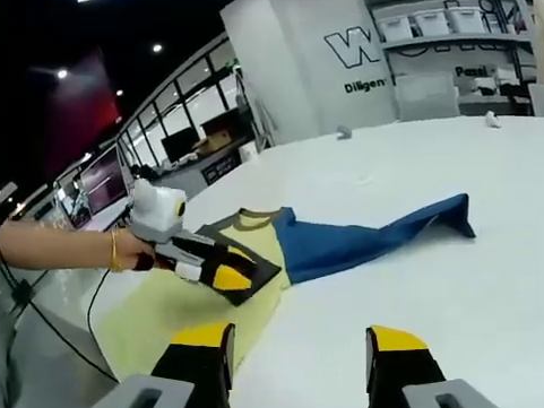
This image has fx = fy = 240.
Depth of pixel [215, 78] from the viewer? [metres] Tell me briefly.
3.68 m or so.
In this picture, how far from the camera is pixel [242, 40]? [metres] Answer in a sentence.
It's 2.43 m away.
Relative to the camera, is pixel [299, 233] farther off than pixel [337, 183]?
No.
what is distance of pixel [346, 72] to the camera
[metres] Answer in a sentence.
It's 2.32 m away.
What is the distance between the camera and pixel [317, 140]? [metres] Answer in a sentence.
It's about 1.07 m away.
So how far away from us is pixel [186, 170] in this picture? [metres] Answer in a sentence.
I'd say 2.47 m.
